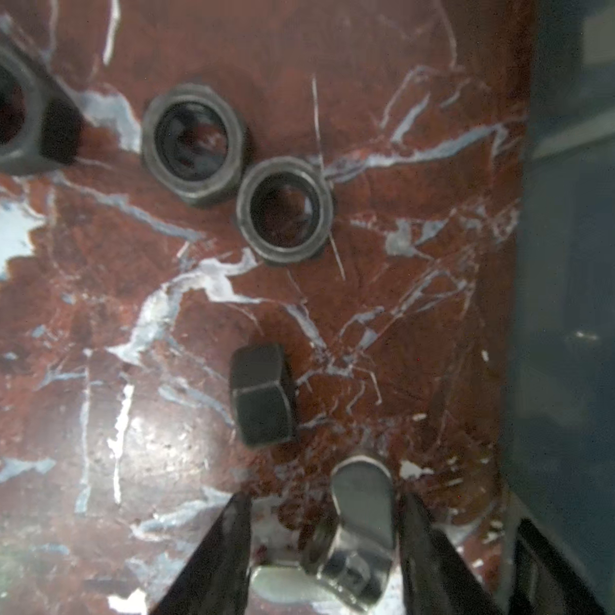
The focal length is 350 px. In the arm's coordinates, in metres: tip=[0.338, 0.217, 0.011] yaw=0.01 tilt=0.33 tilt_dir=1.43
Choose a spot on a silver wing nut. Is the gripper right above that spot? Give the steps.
Silver wing nut: pixel (360, 506)
Where the gripper would land: (325, 506)
Error right in the image ≈ 0.008 m
Error up in the image ≈ 0.005 m
Image right, in the arm's axes = (cos(yaw), sin(yaw)) = (cos(0.01), sin(0.01)) = (1.000, 0.010)
Image up, in the arm's axes = (-sin(yaw), cos(yaw)) = (-0.010, 1.000)
Move = error right · image right + error up · image up = 0.008 · (1.000, 0.010) + 0.005 · (-0.010, 1.000) = (0.008, 0.005) m
Target = tip + move = (0.338, 0.217) + (0.008, 0.005) = (0.346, 0.222) m
Distance to move = √(0.008² + 0.005²) = 0.009 m
Lined up (within 0.02 m)? 0.009 < 0.02, so yes
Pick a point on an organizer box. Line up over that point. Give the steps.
Organizer box: pixel (587, 319)
Where the gripper would land: (325, 506)
Error right in the image ≈ 0.048 m
Error up in the image ≈ 0.054 m
Image right, in the arm's axes = (cos(yaw), sin(yaw)) = (cos(0.01), sin(0.01)) = (1.000, 0.010)
Image up, in the arm's axes = (-sin(yaw), cos(yaw)) = (-0.010, 1.000)
Move = error right · image right + error up · image up = 0.048 · (1.000, 0.010) + 0.054 · (-0.010, 1.000) = (0.047, 0.054) m
Target = tip + move = (0.338, 0.217) + (0.047, 0.054) = (0.385, 0.271) m
Distance to move = √(0.047² + 0.054²) = 0.072 m
Already lined up (within 0.02 m)? 0.072 ≥ 0.02, so no
